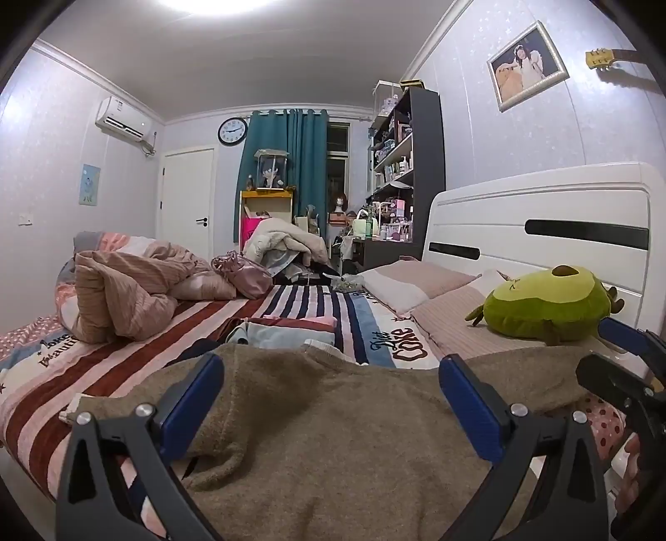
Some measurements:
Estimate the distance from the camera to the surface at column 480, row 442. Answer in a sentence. The surface at column 480, row 442 sits about 0.07m away.
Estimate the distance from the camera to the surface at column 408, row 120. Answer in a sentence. The surface at column 408, row 120 sits about 1.84m away.
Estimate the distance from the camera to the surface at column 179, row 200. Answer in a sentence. The surface at column 179, row 200 sits about 2.94m away.
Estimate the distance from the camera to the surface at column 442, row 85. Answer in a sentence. The surface at column 442, row 85 sits about 1.40m away.
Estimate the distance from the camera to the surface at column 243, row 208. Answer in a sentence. The surface at column 243, row 208 sits about 2.90m away.
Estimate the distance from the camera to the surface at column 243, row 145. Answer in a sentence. The surface at column 243, row 145 sits about 2.91m away.
